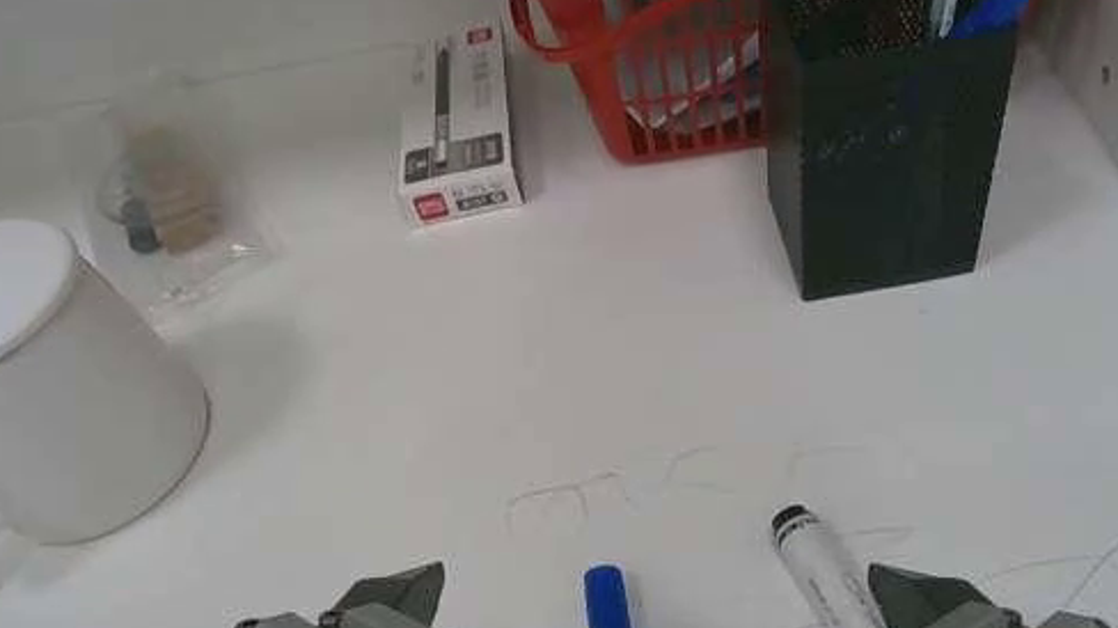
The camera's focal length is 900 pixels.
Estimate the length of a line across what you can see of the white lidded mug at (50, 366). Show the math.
Real size ≈ 12.1 cm
Edge pixels: (50, 225), (50, 542)
Size in pixels = 542 − 225 = 317 px
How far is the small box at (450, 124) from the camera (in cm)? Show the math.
Real size ≈ 5.8 cm
Edge pixels: (401, 131), (510, 117)
Size in pixels = √((510 − 401)² + (131 − 117)²) = 110 px
Depth = focal length × real size ÷ size in pixels = 900 × 5.8 ÷ 110 = 47.5 cm
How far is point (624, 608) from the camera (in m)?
0.288
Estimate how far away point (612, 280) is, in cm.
39.8
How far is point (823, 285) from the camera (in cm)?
36.6
